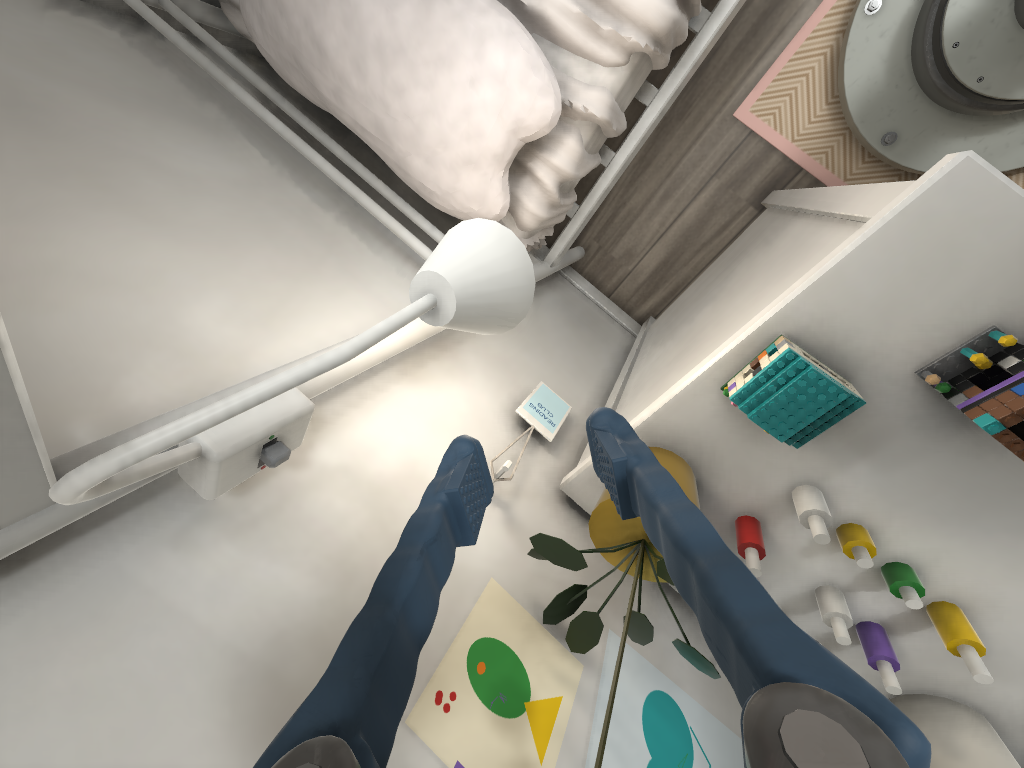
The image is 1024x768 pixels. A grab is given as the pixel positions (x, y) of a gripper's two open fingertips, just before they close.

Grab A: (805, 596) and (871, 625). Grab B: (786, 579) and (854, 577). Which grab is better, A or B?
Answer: A

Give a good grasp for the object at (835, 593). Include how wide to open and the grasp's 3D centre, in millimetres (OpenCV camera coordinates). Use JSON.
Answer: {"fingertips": [[812, 615], [857, 608]], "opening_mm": 43, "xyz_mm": [342, 242, 405]}

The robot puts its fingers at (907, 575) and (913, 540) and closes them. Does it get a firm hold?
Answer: No

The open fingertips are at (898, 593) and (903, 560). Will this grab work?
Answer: Yes

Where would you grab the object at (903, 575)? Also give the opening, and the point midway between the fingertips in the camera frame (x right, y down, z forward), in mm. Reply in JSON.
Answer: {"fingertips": [[858, 582], [945, 571]], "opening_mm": 68, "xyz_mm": [384, 191, 378]}

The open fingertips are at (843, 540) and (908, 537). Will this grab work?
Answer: No

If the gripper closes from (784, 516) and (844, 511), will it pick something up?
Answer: Yes

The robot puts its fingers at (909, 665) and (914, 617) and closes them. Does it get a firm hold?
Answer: No

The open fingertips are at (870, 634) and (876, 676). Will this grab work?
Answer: Yes

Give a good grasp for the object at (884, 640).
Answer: [[838, 652], [928, 663]]

